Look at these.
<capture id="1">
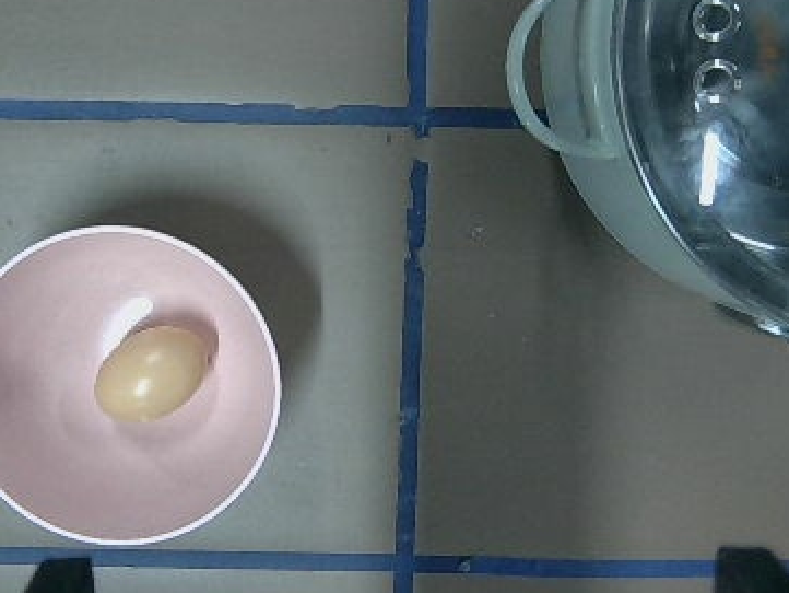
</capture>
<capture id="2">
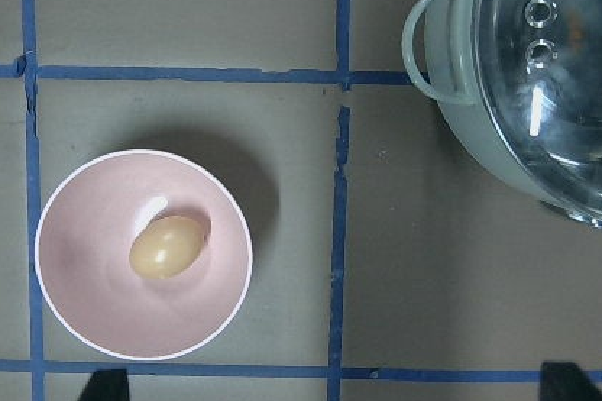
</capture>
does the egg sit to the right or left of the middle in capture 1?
left
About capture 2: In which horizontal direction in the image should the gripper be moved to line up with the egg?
left
